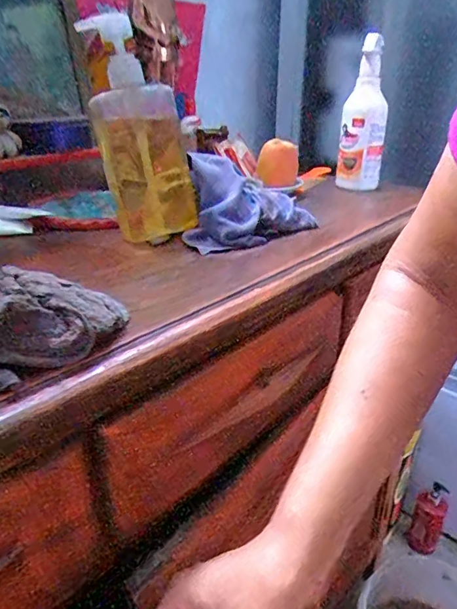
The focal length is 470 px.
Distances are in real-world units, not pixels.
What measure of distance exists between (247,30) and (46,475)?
42.70 inches

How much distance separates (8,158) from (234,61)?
2.044 ft

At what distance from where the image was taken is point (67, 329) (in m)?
0.302

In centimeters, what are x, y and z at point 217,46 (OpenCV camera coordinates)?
(-2.5, -56.4, 103.4)

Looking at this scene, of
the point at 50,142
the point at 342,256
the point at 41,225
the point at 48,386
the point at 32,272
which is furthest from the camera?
the point at 50,142

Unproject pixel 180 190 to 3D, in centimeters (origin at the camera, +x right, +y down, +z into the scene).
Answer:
(-5.7, -13.5, 55.9)

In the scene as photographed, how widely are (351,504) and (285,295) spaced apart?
7.32 inches

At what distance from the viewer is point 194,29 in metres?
0.911

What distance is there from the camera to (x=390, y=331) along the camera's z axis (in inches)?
14.20

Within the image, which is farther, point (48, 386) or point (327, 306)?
point (327, 306)

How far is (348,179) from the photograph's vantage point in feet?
2.495

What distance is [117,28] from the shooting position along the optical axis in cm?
48.2

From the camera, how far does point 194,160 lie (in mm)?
536

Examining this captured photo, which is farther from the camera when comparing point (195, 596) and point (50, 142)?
point (50, 142)

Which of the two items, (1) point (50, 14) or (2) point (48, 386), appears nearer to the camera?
(2) point (48, 386)

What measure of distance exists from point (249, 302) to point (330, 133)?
1.033m

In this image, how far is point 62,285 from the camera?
1.088ft

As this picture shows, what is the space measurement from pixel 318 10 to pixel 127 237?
94.0cm

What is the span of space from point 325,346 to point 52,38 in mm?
711

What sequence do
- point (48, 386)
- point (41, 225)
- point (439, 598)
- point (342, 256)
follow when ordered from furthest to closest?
point (439, 598) > point (41, 225) > point (342, 256) > point (48, 386)

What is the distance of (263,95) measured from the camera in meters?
1.159

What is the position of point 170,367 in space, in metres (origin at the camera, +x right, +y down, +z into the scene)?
(-0.043, 0.047, 0.349)

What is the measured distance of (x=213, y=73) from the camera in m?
1.046
